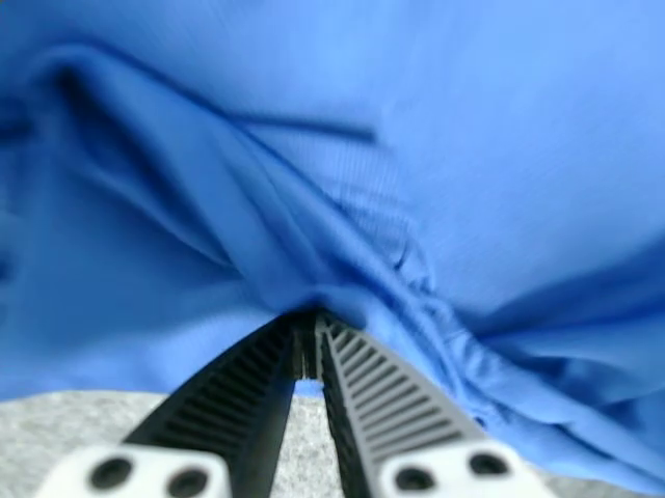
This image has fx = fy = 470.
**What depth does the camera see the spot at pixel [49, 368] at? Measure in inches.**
around 5.1 in

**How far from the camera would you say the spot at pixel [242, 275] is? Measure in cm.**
around 12.4 cm

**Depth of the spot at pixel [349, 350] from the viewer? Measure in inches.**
around 4.0 in

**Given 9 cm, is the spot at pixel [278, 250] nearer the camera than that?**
no

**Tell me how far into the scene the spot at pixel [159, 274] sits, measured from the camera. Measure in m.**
around 0.126 m

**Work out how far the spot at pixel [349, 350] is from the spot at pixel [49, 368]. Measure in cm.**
around 8.7 cm

